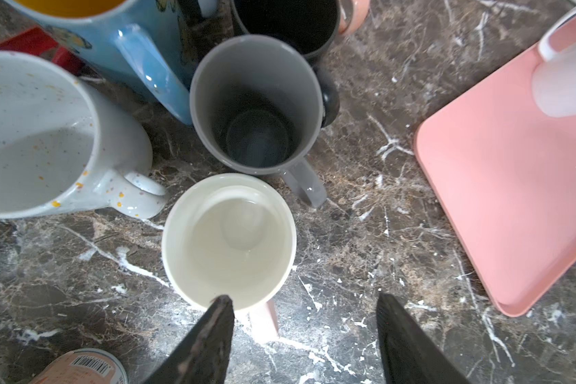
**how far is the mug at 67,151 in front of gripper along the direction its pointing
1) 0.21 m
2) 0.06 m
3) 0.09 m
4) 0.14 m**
4

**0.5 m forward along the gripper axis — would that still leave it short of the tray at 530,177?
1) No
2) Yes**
1

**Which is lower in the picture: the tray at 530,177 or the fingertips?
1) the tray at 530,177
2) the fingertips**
2

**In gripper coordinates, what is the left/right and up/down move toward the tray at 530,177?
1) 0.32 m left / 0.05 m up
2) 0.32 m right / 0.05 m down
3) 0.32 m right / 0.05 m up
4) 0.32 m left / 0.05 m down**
2

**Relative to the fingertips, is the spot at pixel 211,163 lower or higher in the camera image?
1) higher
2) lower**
1

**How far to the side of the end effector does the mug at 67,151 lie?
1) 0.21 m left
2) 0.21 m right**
1

